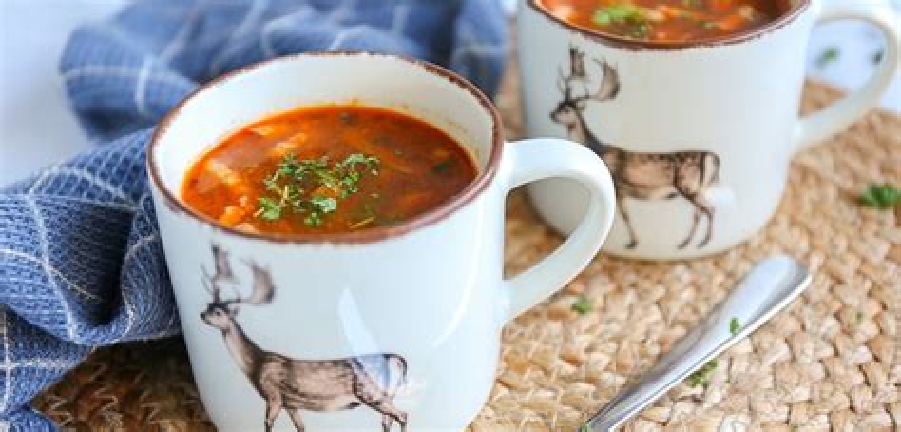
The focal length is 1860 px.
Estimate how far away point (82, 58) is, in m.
0.65
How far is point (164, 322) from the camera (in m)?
0.54
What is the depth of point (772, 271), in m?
0.59
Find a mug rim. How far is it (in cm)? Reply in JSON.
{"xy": [339, 236], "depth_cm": 46.4}
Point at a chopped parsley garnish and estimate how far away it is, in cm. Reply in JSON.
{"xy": [312, 187], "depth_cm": 50.9}
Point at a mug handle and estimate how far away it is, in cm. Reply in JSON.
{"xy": [586, 233], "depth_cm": 52.2}
